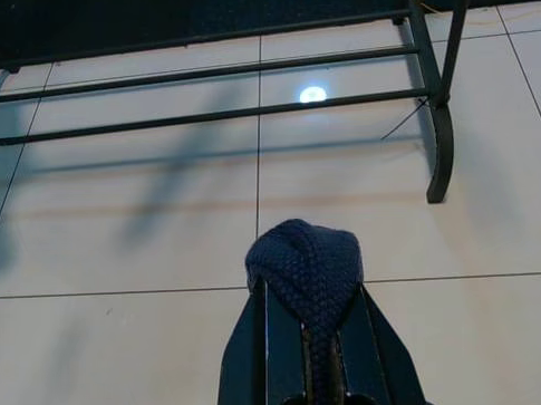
* **point (144, 193) or point (506, 302) farther away:** Point (144, 193)
* **point (504, 0) or point (505, 199) farther away:** Point (504, 0)
* **point (409, 220) or point (366, 116) farther away:** Point (366, 116)
* **point (428, 60) distance to camera:** 80.9 cm
